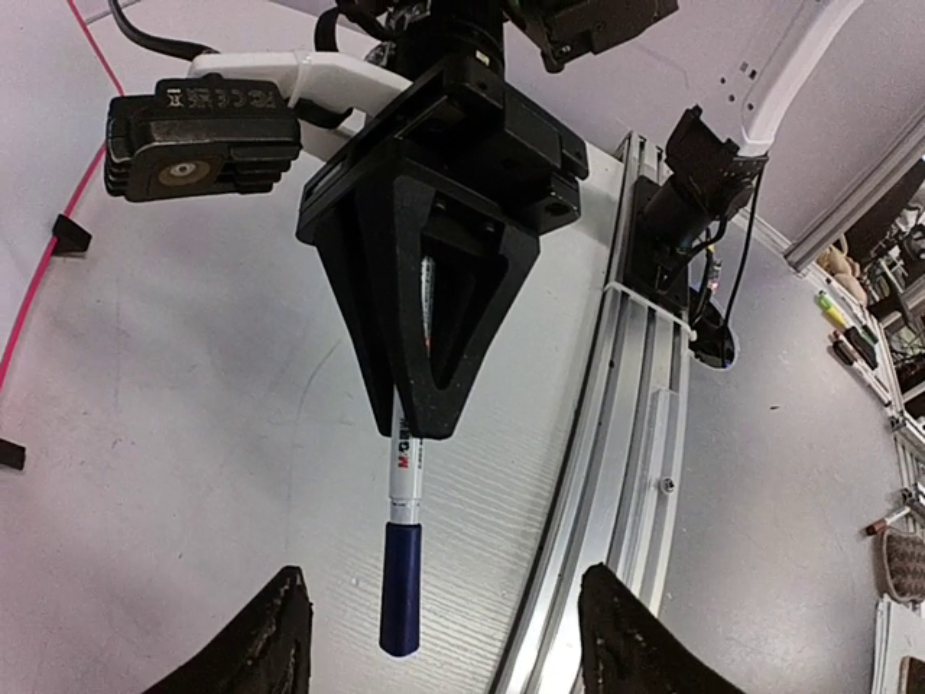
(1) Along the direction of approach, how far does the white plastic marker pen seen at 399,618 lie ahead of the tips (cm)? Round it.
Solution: 2
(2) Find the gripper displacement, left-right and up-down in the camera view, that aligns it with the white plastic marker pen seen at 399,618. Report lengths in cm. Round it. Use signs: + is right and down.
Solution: [-2, +4]
